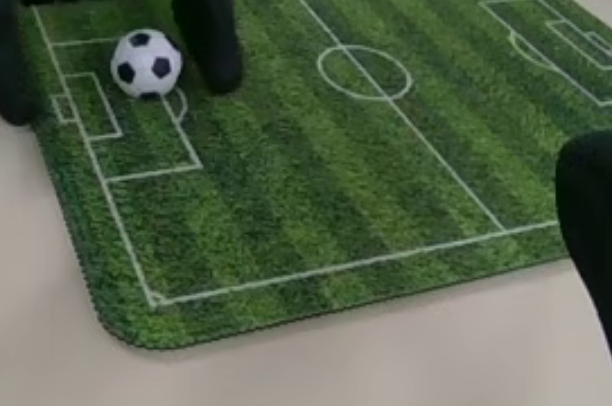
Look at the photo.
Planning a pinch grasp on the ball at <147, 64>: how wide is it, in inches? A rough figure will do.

approx. 1 in

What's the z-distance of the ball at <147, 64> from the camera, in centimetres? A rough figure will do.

approx. 29 cm

